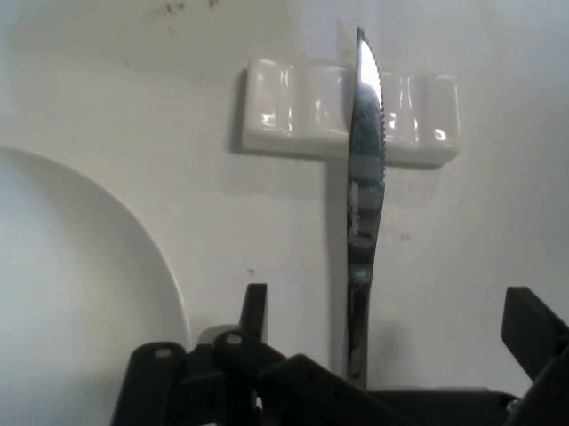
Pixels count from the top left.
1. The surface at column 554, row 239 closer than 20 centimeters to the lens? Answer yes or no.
No
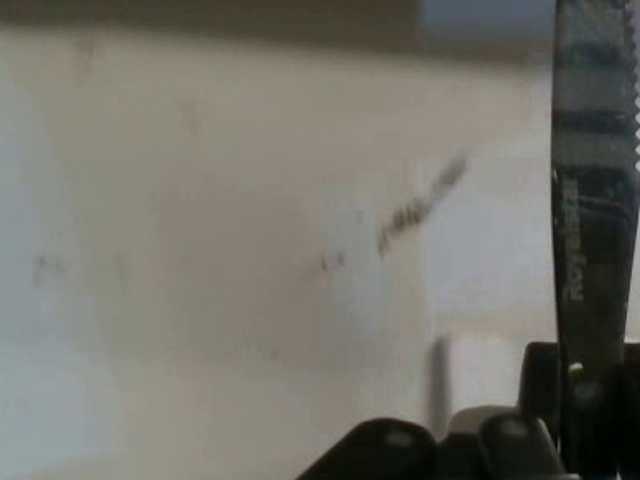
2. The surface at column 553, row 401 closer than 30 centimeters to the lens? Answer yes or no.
Yes
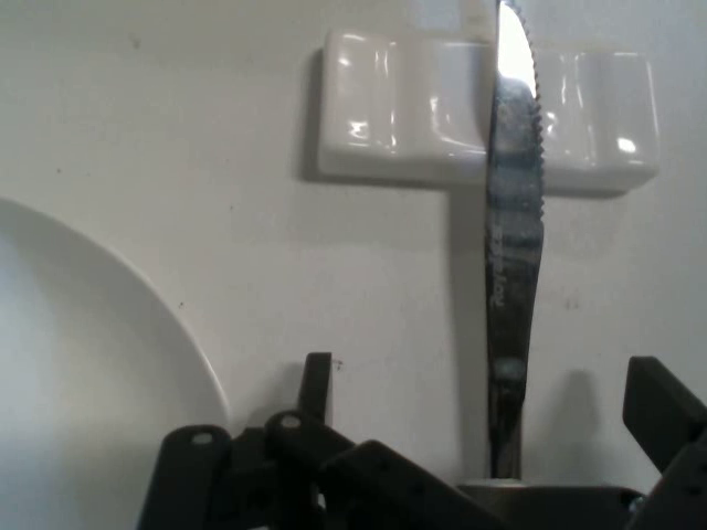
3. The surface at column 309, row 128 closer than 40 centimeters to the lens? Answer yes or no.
Yes
